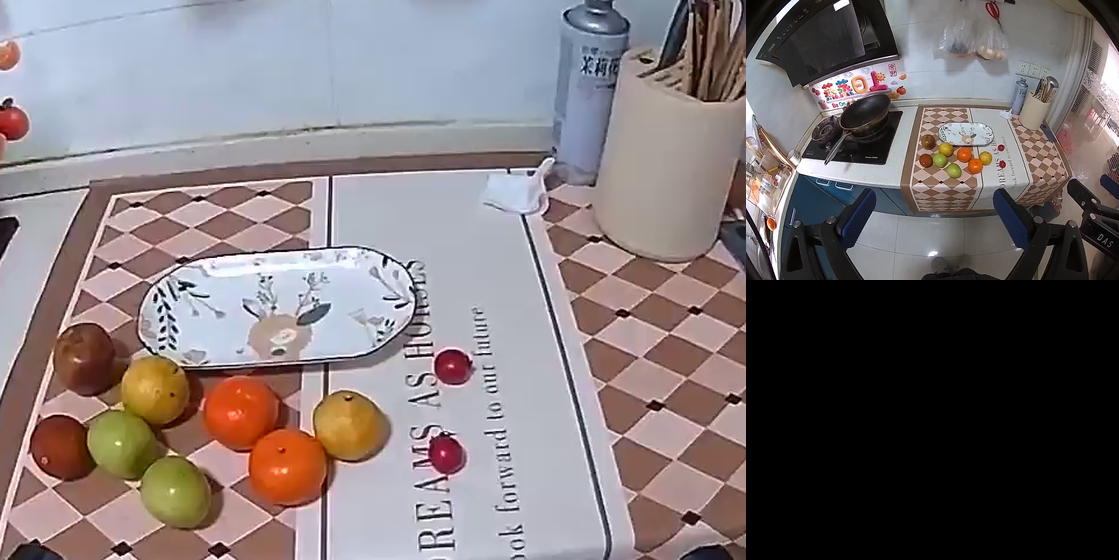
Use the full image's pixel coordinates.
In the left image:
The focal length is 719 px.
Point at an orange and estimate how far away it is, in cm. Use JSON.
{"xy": [241, 411], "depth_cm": 59.0}
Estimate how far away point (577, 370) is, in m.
0.659
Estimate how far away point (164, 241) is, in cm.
82.3
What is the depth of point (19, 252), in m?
0.829
